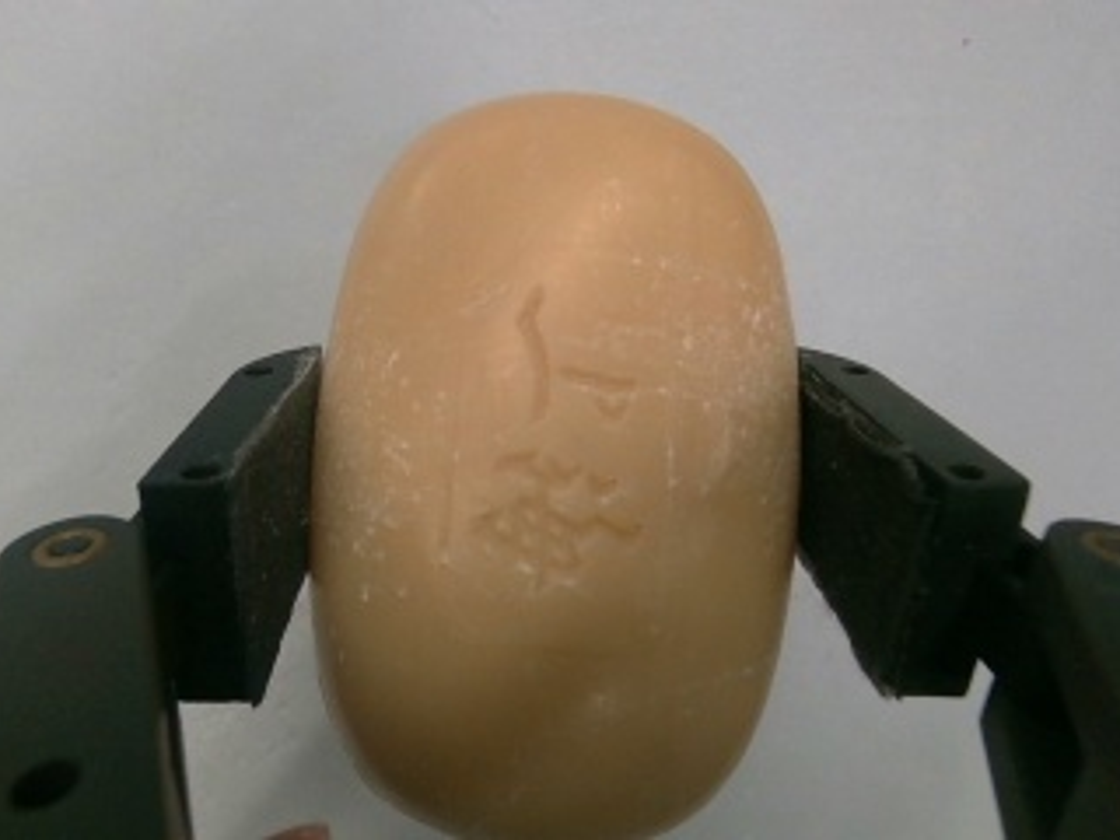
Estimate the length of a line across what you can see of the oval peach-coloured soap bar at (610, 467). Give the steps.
Physical size ≈ 5.5 cm
Edges: (316, 467), (796, 467)
Size in pixels = 796 - 316 = 480 px
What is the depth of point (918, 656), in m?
0.076
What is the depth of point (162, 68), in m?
0.163
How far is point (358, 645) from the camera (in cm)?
8.0
